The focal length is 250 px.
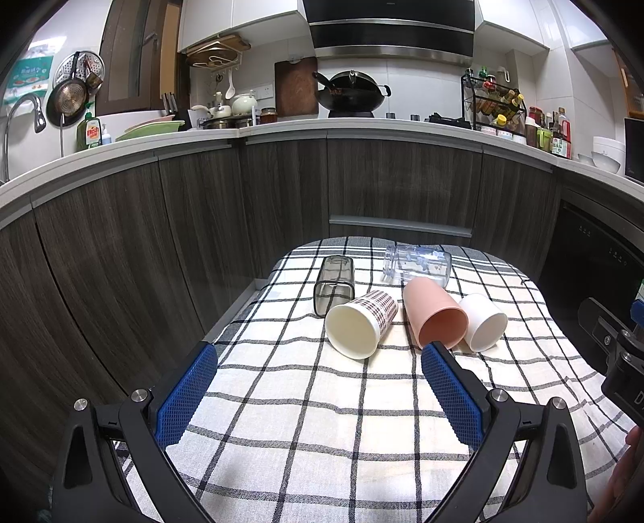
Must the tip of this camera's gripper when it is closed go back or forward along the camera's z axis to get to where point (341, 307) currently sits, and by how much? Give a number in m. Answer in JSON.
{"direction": "forward", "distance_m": 0.155}

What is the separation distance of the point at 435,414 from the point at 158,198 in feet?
2.547

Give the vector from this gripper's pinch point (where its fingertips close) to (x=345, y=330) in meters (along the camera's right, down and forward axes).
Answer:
(0.032, 0.033, 0.163)

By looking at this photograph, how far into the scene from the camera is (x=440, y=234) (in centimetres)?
88.0

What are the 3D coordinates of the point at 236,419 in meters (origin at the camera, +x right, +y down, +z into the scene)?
(-0.086, 0.151, 0.215)

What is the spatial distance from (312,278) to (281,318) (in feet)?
0.416

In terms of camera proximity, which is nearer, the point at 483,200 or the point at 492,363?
the point at 492,363

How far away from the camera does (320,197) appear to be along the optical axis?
3.082 ft

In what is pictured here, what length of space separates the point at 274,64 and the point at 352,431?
1.720 meters

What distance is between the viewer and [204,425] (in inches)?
7.98

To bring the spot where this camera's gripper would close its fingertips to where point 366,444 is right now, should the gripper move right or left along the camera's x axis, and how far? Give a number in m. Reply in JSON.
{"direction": "right", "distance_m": 0.047}

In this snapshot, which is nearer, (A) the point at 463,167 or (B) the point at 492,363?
(B) the point at 492,363

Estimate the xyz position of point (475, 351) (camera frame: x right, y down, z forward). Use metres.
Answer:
(0.218, 0.106, 0.280)

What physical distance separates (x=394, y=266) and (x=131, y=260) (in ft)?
2.061

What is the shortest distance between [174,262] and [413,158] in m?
0.882

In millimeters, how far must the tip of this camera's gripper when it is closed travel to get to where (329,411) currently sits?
148

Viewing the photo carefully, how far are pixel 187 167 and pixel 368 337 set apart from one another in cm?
74.4

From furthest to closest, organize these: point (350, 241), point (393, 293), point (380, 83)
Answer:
point (380, 83) → point (350, 241) → point (393, 293)

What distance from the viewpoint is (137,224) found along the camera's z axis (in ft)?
1.691

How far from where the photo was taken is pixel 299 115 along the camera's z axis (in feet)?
4.076

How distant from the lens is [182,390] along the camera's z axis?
0.073 metres

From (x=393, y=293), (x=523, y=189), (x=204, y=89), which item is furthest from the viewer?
(x=204, y=89)

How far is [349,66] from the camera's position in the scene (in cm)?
104.2

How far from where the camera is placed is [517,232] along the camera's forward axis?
30.07 inches

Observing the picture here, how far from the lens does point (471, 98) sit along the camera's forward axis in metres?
0.857

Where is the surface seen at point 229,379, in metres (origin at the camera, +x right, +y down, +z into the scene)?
(-0.105, 0.125, 0.260)

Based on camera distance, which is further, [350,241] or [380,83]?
[380,83]
